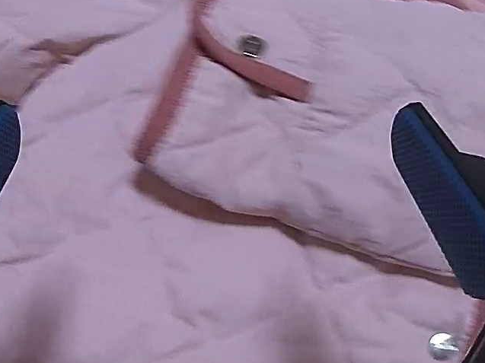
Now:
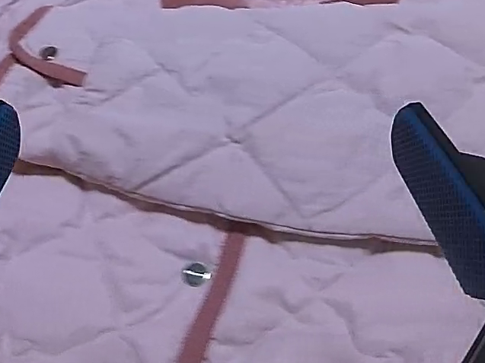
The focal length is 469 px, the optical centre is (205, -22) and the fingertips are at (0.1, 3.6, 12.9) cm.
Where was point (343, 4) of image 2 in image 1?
out of view
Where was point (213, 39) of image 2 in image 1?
[455, 50]
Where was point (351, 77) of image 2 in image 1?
out of view
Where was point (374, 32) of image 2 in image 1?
out of view
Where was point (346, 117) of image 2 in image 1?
out of view
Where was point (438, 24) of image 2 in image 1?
out of view
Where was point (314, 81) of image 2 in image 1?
out of view
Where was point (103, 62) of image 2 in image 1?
[331, 69]
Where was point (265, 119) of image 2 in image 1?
out of view
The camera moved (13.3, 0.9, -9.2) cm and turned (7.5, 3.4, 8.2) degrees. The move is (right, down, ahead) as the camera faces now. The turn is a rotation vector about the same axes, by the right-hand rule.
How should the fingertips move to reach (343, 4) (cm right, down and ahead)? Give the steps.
In image 1: out of view, so can't triangulate
Depth ≈ 34.0 cm
Right of the camera ≈ 10.3 cm
Down from the camera ≈ 2.0 cm
From the fingertips = (right, down, depth) − fingertips = (10.3, 2.0, 34.0) − (0.1, 3.6, 12.9) = (10.2, -1.6, 21.1) cm
Would the fingertips close on that exact spot? no
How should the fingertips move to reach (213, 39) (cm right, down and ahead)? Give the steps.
In image 1: (455, 50)
Lens distortion: too large to triangulate
Depth ≈ 32.7 cm
Right of the camera = (x − centre x) × depth ÷ focal length = (213 − 205) × 32.7 ÷ 469 = 0.6 cm
Down from the camera = (y − centre y) × depth ÷ focal length = (39 − (-22)) × 32.7 ÷ 469 = 4.3 cm
From the fingertips = (right, down, depth) − fingertips = (0.6, 4.3, 32.7) − (0.1, 3.6, 12.9) = (0.5, 0.7, 19.8) cm
Would the fingertips close on that exact spot? no
